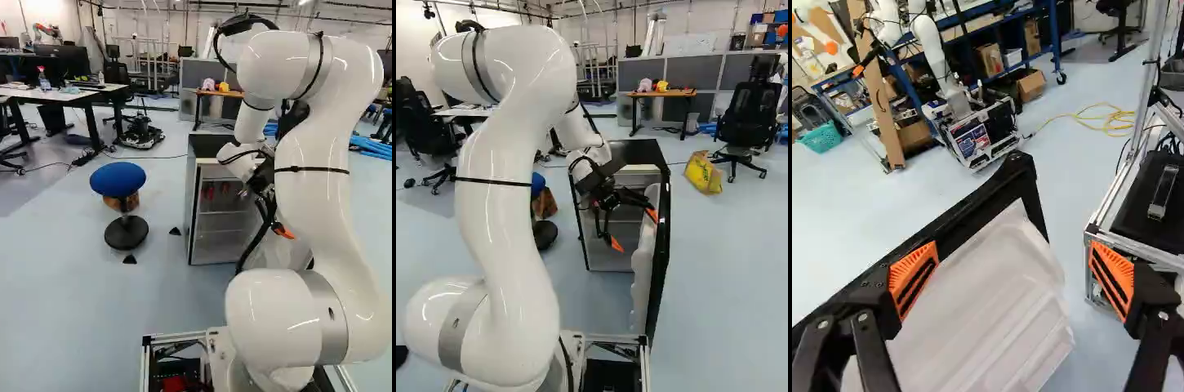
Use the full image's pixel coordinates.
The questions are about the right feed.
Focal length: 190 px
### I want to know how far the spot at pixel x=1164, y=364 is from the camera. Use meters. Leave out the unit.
0.07

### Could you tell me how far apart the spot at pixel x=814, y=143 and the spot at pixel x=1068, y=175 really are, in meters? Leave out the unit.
4.05

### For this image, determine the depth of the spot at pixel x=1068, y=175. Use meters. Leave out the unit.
1.32

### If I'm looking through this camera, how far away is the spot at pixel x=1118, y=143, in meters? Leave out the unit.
1.38

